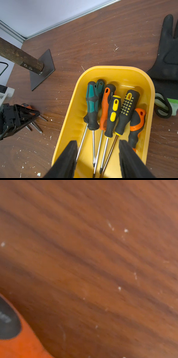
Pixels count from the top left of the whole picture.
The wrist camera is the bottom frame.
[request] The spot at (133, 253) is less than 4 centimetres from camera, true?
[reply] no
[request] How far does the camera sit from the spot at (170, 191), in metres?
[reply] Somewhere near 0.093 metres.
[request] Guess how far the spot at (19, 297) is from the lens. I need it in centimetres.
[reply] 8.5 centimetres from the camera.
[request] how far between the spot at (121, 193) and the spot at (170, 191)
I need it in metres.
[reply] The distance is about 0.023 metres.
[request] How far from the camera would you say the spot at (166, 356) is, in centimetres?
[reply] Estimated at 9.2 centimetres.
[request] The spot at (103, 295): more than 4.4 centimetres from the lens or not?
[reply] yes
